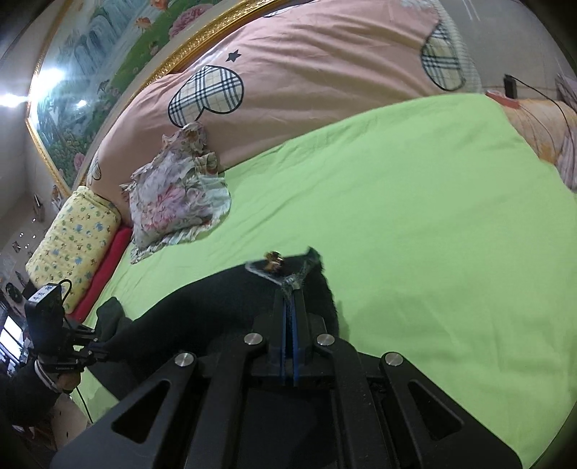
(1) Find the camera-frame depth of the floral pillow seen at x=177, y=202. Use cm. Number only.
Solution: 48.9
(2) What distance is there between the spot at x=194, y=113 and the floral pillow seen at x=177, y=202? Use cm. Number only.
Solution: 22.5
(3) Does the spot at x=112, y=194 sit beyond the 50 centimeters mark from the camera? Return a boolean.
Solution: true
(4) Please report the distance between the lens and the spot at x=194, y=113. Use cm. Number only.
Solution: 45.0
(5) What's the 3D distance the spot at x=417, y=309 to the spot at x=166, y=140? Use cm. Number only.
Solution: 59.8
